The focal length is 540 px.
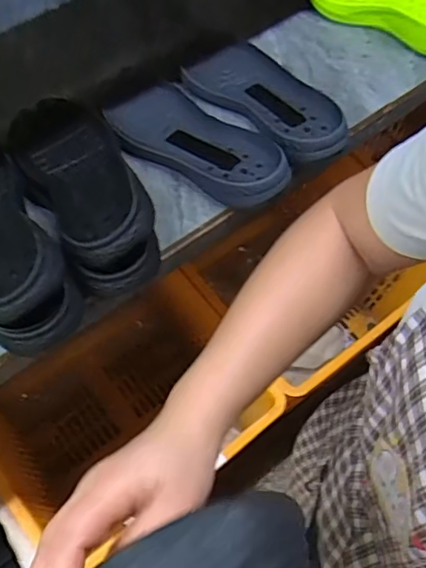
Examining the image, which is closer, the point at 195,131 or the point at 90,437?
the point at 195,131

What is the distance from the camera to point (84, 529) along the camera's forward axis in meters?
0.263

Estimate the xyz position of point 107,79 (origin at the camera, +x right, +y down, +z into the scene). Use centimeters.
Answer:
(-17.1, -33.3, 92.2)

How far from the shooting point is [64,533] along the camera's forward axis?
259 mm

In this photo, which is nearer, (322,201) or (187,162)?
(322,201)

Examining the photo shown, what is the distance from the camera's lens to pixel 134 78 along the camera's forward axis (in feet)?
2.958

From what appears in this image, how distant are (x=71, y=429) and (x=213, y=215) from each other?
0.901 meters

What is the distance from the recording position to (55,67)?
90.6 centimetres

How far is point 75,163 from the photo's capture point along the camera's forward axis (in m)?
0.662

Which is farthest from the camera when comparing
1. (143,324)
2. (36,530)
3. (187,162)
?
(143,324)

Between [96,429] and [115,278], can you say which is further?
[96,429]

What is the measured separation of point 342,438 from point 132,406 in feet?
2.991

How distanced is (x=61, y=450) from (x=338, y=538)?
1.001 meters

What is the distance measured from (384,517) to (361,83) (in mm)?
558

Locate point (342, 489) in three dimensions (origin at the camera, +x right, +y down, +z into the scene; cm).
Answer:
(11.2, 17.7, 45.5)

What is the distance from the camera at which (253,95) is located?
2.345 ft

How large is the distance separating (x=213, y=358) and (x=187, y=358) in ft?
3.241

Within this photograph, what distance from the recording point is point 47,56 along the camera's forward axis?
0.901 metres

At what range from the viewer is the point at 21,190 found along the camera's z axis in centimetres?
64.5

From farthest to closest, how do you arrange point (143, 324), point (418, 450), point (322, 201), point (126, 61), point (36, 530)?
point (143, 324), point (126, 61), point (36, 530), point (322, 201), point (418, 450)

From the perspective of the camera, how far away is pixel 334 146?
24.54 inches

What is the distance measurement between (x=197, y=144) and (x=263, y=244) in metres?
0.804

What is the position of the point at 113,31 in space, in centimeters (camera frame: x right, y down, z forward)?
(-16.5, -42.2, 95.1)
